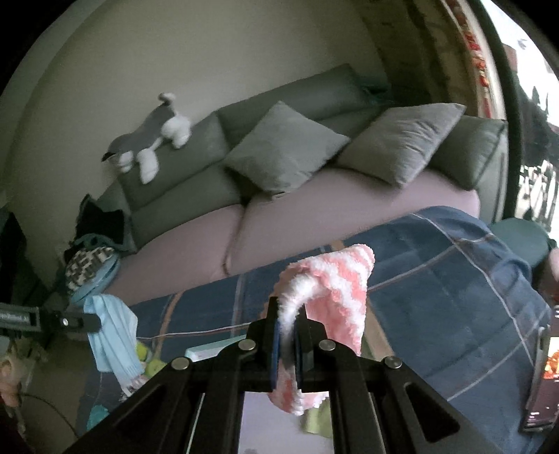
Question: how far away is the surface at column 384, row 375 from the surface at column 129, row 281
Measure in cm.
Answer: Around 99.5 centimetres.

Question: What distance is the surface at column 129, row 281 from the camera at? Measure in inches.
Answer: About 29.6 inches.

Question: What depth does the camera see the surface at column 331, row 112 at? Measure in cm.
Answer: Somewhere near 87.5 centimetres.

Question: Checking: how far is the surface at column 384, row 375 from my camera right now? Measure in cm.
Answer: Estimated at 6.2 centimetres.

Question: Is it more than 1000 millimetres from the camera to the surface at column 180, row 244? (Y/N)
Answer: N.

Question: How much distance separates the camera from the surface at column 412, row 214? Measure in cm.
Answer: Maybe 42.3 centimetres.

